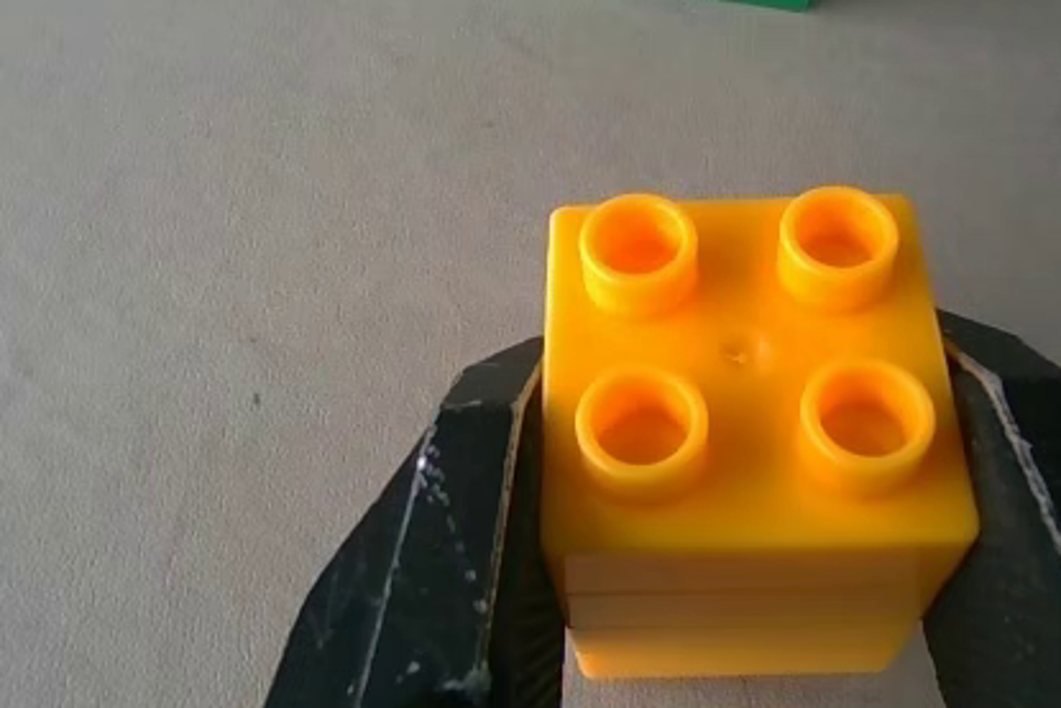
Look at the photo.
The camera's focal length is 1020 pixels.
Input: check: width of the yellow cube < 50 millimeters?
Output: Yes.
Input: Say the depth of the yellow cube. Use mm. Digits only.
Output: 78
